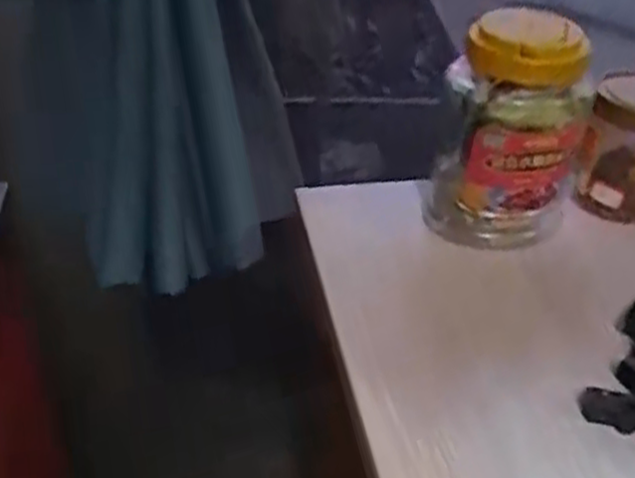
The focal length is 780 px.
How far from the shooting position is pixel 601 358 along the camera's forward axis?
52.4 centimetres

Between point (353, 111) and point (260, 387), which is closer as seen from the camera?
point (260, 387)

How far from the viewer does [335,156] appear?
1329mm

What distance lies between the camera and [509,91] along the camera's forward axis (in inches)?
22.46

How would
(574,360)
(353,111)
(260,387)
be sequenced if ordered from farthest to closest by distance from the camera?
(353,111), (260,387), (574,360)

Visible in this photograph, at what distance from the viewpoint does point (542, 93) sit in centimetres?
56.3

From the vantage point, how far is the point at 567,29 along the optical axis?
580 mm

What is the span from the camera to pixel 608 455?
0.459 m

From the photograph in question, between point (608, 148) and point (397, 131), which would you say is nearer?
point (608, 148)

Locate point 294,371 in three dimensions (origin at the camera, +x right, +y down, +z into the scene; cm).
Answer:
(-2.8, 16.2, 95.5)

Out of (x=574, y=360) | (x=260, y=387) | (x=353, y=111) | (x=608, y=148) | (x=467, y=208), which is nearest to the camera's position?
(x=574, y=360)

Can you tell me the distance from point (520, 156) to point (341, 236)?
0.205 m

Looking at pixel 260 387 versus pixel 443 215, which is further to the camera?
pixel 260 387

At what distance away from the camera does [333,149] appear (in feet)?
4.244

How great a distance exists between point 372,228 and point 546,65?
0.243 metres

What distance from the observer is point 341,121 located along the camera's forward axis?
1.211m

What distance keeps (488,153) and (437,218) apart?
0.319 feet

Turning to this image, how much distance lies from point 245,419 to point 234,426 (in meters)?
0.017

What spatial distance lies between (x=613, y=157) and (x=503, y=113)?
20.3 centimetres

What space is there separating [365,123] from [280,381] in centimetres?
47.3

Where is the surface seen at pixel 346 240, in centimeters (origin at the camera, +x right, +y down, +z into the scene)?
(2.8, 0.1, 73.6)

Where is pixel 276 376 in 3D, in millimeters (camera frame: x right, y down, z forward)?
(-50, 167, 950)

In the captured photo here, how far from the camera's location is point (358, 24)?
128.8 cm
